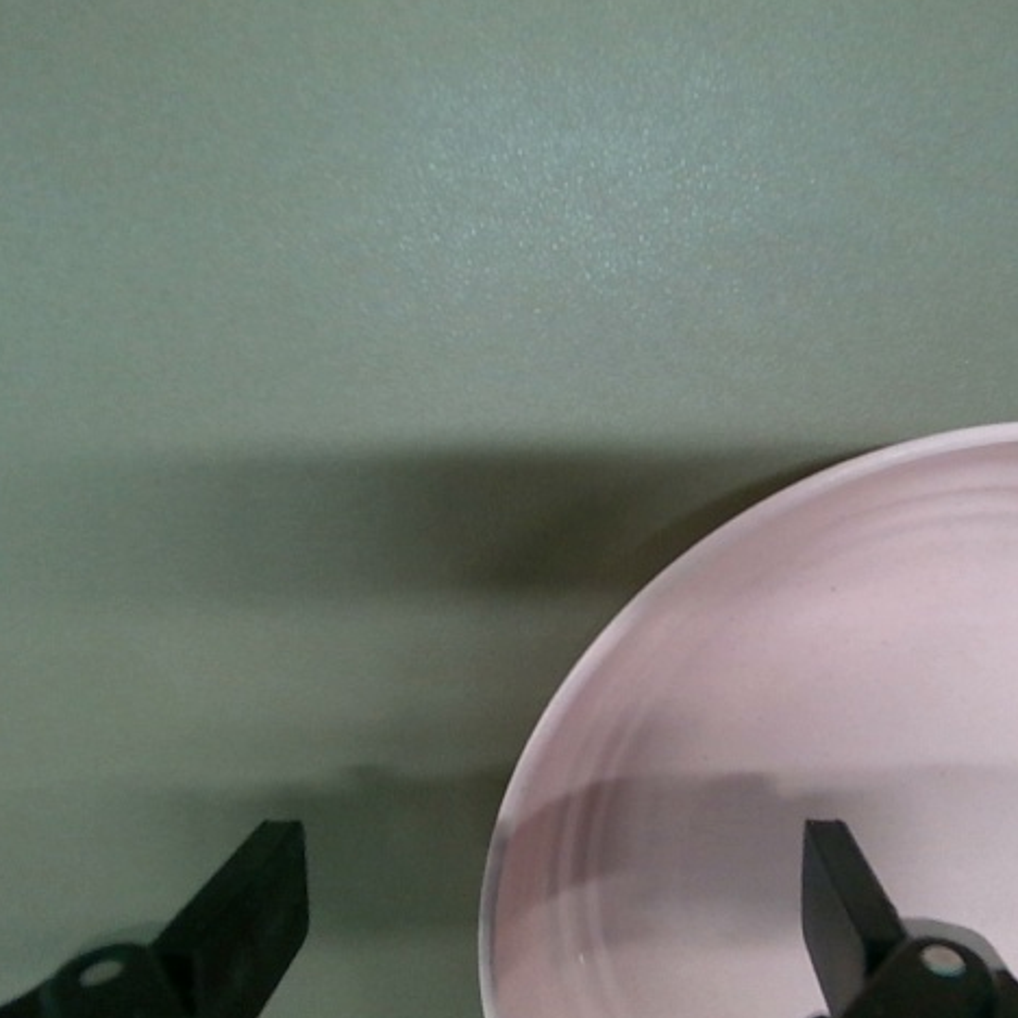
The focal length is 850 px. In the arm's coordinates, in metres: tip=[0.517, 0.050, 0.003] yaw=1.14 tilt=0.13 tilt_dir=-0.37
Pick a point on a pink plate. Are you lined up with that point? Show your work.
Pink plate: pixel (1001, 647)
Spot straight below the gripper: (557, 831)
Offset right in the picture ≈ 0.089 m
Offset up in the picture ≈ 0.033 m
Picture right, in the arm's axes = (cos(yaw), sin(yaw)) = (cos(1.14), sin(1.14)) = (0.418, 0.909)
Picture up, in the arm's axes = (-sin(yaw), cos(yaw)) = (-0.909, 0.418)
Move = offset right * picture right + offset up * picture up = 0.089 * (0.418, 0.909) + 0.033 * (-0.909, 0.418) = (0.007, 0.095) m
New position = tip + move = (0.517, 0.050) + (0.007, 0.095) = (0.524, 0.145) m
Length of the move = sqrt(0.007^2 + 0.095^2) = 0.095 m
Lined up (within 0.02 m)? 0.095 >= 0.02, so no
